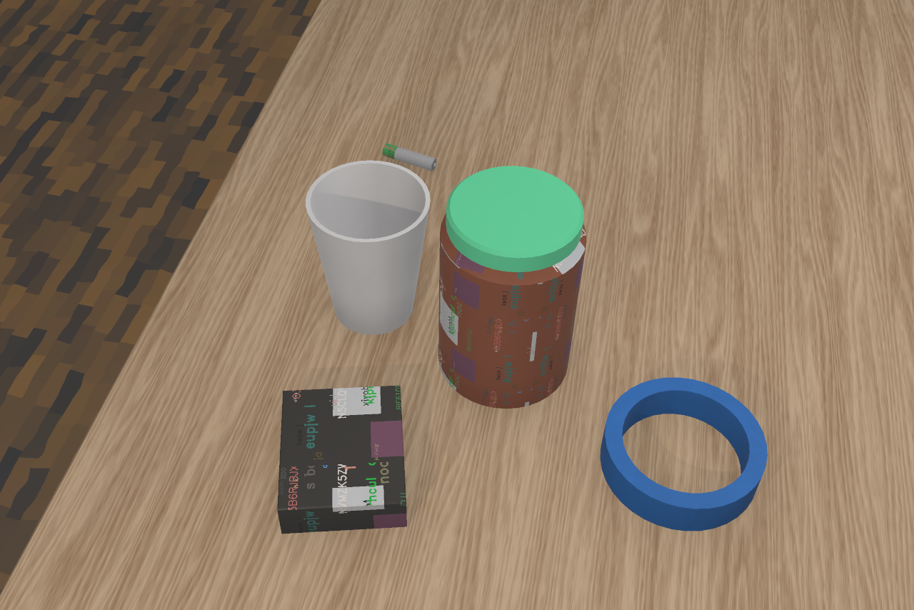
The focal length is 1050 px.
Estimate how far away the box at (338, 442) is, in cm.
66.3
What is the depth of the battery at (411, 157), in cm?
86.2
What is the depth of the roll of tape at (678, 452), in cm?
60.8
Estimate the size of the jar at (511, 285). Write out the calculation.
True span ≈ 15.3 cm
Edge pixels: (509, 408), (514, 166)
Span in the image = √((514 - 509)² + (408 - 166)²) = 242 px
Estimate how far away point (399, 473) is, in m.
0.608
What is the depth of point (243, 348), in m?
0.706
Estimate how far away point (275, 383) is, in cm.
68.6
